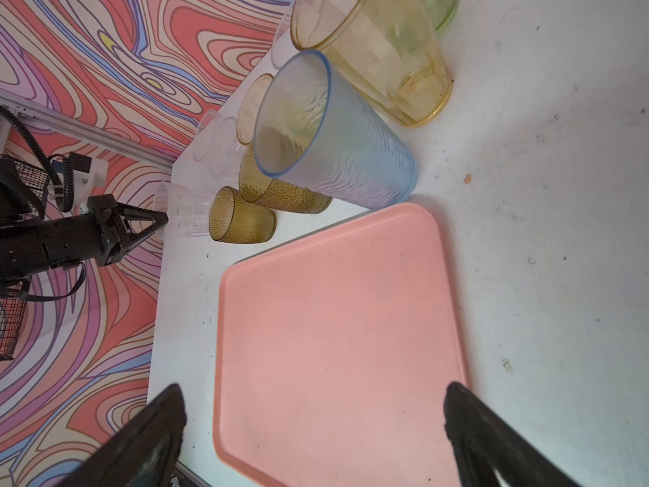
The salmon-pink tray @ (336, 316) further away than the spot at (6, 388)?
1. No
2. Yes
1

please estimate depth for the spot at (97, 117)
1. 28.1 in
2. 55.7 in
1

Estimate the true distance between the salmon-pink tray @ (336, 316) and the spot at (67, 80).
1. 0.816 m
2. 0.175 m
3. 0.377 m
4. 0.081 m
1

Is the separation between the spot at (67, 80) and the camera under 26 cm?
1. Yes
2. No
2

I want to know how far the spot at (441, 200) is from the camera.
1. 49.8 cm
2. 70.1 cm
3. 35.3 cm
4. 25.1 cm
4

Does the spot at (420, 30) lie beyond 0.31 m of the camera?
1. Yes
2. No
2

